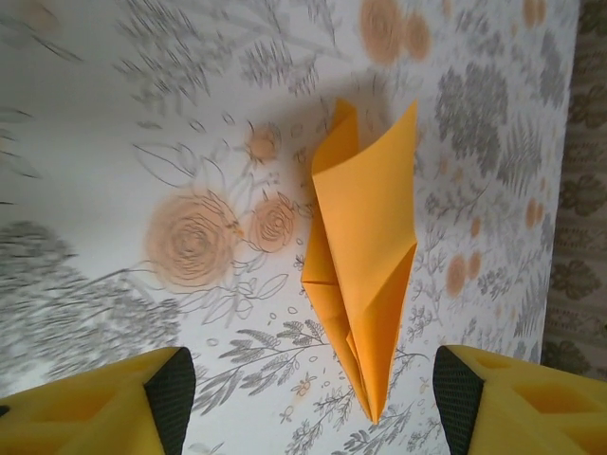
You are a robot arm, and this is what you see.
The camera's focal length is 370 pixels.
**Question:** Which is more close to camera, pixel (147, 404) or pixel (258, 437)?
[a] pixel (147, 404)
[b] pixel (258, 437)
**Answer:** [a] pixel (147, 404)

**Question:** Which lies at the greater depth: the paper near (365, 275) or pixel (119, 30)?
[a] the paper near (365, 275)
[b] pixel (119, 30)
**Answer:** [a] the paper near (365, 275)

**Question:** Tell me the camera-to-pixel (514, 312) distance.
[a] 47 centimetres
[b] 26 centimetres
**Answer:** [a] 47 centimetres

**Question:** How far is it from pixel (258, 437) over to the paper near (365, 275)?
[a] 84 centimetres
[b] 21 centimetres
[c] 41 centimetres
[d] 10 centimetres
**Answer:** [d] 10 centimetres

